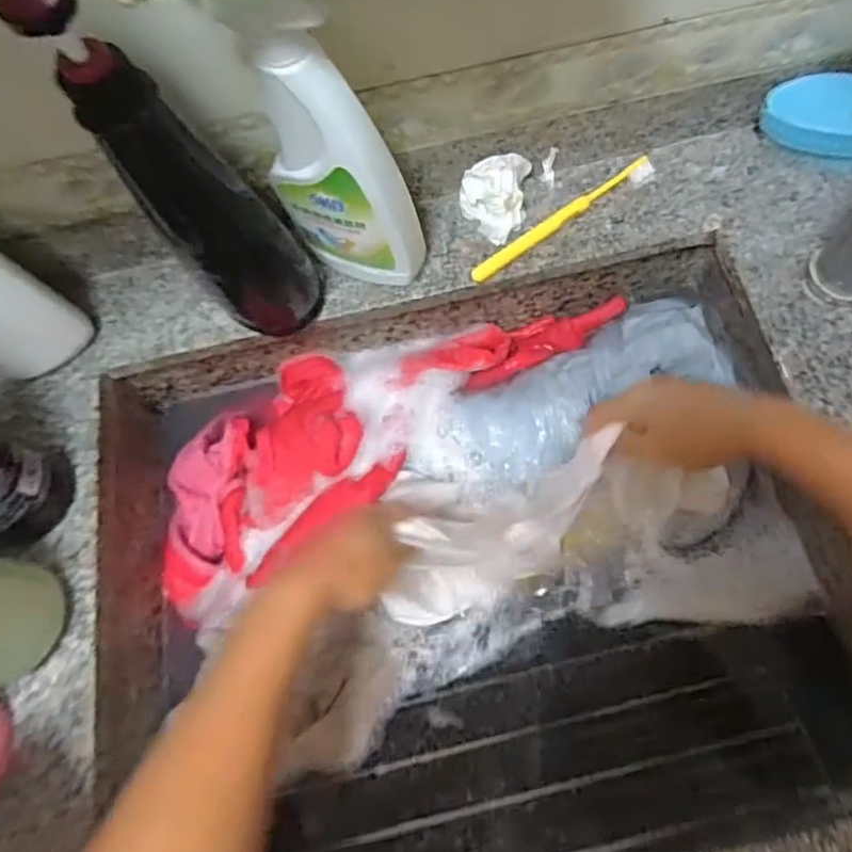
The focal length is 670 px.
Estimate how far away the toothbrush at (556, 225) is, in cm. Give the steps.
Edge pixels: (471, 281), (647, 157)
Real size across the view ≈ 17.4 cm
Size in the image = sqrt((647 - 471)^2 + (281 - 157)^2) = 215 px
Distance = focal length * real size / size in the image = 670 * 17.4 / 215 = 54.2 cm
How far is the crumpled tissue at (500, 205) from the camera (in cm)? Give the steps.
Edge pixels: (497, 154), (497, 246)
Real size across the view ≈ 7.3 cm
Size in the image = 246 - 154 = 92 px
Distance = focal length * real size / size in the image = 670 * 7.3 / 92 = 53.2 cm
